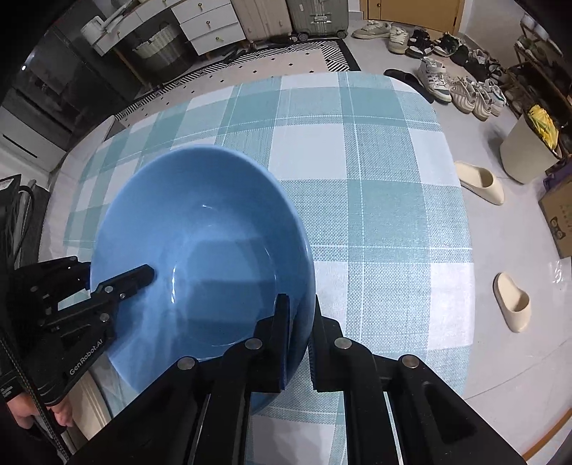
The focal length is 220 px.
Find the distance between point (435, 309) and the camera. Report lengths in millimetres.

about 154mm

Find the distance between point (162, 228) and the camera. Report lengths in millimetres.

about 166mm

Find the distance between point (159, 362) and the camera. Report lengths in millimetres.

about 138mm

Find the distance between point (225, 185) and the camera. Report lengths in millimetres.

about 153mm

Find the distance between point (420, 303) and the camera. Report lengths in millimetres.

about 158mm

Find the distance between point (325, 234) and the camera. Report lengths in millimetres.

about 184mm

